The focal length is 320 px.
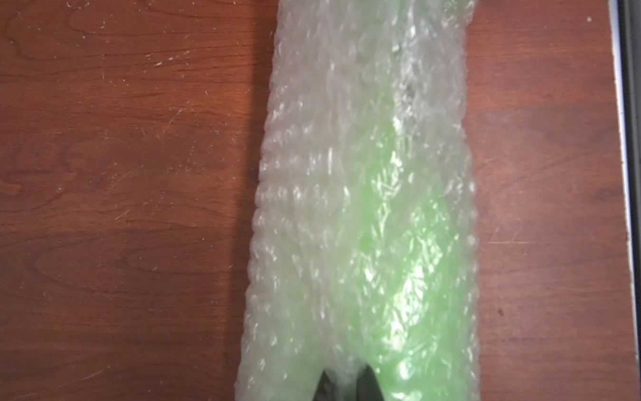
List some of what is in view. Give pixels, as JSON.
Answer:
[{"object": "green glass", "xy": [398, 271]}]

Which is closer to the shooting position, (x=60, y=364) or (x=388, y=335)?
(x=388, y=335)

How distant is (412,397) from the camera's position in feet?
0.302

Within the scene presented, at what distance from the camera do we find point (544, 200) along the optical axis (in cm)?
16.1

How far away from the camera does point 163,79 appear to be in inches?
8.02

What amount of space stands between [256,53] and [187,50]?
44mm

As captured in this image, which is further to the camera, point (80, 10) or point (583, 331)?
point (80, 10)

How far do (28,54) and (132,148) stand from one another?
0.097 metres

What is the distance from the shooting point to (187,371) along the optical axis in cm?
19.0

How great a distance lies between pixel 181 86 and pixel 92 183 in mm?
77

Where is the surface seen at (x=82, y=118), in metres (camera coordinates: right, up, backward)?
(-0.146, 0.048, -0.212)

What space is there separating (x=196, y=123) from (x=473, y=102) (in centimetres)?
16.2

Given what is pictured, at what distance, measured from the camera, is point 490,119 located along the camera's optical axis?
6.59 inches

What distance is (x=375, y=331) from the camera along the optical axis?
0.094 meters

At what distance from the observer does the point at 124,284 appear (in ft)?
0.657

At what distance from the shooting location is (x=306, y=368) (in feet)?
0.334

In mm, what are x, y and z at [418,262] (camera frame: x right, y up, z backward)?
(31, -18, -98)

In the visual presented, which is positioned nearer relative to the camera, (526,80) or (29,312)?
(526,80)
